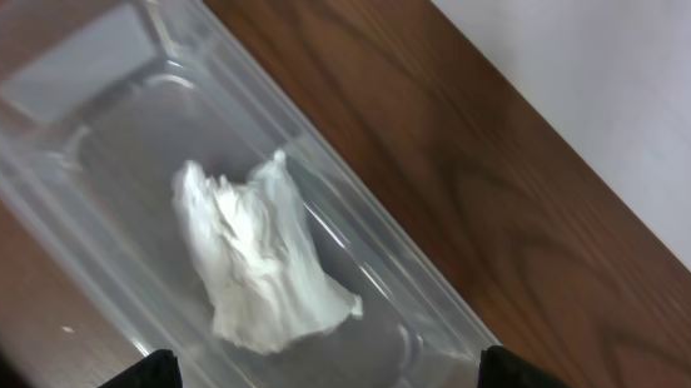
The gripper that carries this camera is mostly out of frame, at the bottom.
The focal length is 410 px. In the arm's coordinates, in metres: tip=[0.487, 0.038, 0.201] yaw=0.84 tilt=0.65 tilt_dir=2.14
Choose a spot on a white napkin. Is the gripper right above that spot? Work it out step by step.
White napkin: at (279, 302)
Spot straight below the gripper: (269, 319)
Offset right in the picture ≈ 0.006 m
Offset up in the picture ≈ 0.011 m
Picture right, in the arm's axes = (cos(yaw), sin(yaw)) = (cos(0.84), sin(0.84)) = (0.667, 0.745)
Picture up, in the arm's axes = (-sin(yaw), cos(yaw)) = (-0.745, 0.667)
Move = offset right × picture right + offset up × picture up = 0.006 × (0.667, 0.745) + 0.011 × (-0.745, 0.667) = (-0.004, 0.012) m
New position = tip + move = (0.487, 0.038) + (-0.004, 0.012) = (0.483, 0.050) m
Length of the move = √((-0.004)² + 0.012²) = 0.013 m
Lined up (within 0.02 m)? 0.013 < 0.02, so yes
